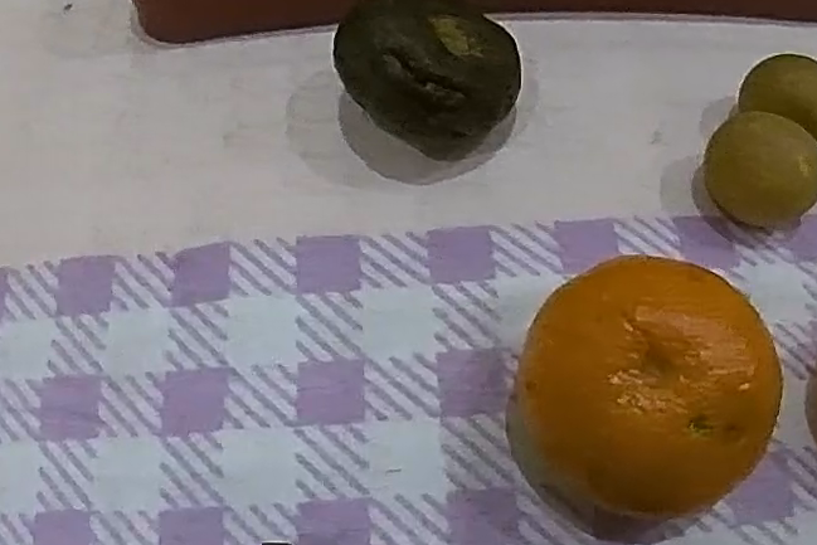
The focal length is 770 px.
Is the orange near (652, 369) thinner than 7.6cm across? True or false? True.
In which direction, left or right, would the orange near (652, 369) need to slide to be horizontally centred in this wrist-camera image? Left.
